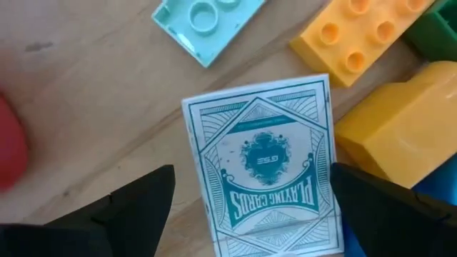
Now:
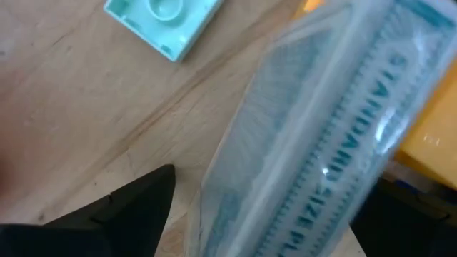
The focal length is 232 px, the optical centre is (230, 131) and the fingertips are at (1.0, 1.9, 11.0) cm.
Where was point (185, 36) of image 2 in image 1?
[216, 47]
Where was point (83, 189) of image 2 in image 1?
[107, 171]
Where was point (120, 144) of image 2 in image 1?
[145, 134]
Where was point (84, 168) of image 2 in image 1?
[110, 152]
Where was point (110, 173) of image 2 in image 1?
[133, 159]
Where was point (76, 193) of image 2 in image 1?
[101, 175]
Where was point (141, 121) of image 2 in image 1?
[166, 115]
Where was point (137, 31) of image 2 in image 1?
[176, 38]
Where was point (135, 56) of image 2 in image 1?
[171, 57]
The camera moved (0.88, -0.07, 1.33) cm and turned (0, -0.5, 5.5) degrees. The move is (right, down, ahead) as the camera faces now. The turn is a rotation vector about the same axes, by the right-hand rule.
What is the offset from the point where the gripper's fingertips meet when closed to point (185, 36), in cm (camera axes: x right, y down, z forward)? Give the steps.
Same point in image 1: (216, 47)
Lens distortion: small
With the camera's turn undone = (216, 47) rotated by (0, 0.5, -5.5) degrees = (210, 49)
Shift in x = 210 − 185 = 25 px
Pixels from centre = 210 − 230 = -20 px
Depth = (focal length × move right − pixels from centre × move ahead) ÷ shift = (232 × 0.88 − (-20) × 1.33) ÷ 25 = (204.16 − (-26.6)) ÷ 25 = 230.76 ÷ 25 = 9.2 cm
Right of the camera = (x − centre x) × depth ÷ focal length = (185 − 230) × 9.2 ÷ 232 = -1.8 cm
Down from the camera = (y − centre y) × depth ÷ focal length = (36 − 131) × 9.2 ÷ 232 = -3.8 cm
Offset = (right, down, depth) − fingertips = (-1.8, -3.8, 9.2) − (1.0, 1.9, 11.0) = (-2.8, -5.7, -1.8) cm
If I closed now, would that point be between the fingertips? no
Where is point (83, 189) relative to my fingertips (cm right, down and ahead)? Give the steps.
Same point in image 1: (107, 171)
Lens distortion: small
With the camera's turn undone = (107, 171) rotated by (0, 0.5, -5.5) degrees = (114, 182)
Shift in x = 114 − 83 = 31 px
Pixels from centre = 114 − 230 = -116 px
Depth = (focal length × move right − pixels from centre × move ahead) ÷ shift = (232 × 0.88 − (-116) × 1.33) ÷ 31 = (204.16 − (-154.28)) ÷ 31 = 358.44 ÷ 31 = 11.6 cm
Right of the camera = (x − centre x) × depth ÷ focal length = (83 − 230) × 11.6 ÷ 232 = -7.4 cm
Down from the camera = (y − centre y) × depth ÷ focal length = (189 − 131) × 11.6 ÷ 232 = 2.9 cm
Offset = (right, down, depth) − fingertips = (-7.4, 2.9, 11.6) − (1.0, 1.9, 11.0) = (-8.4, 1.0, 0.6) cm
If I closed now, would that point be between the fingertips? no
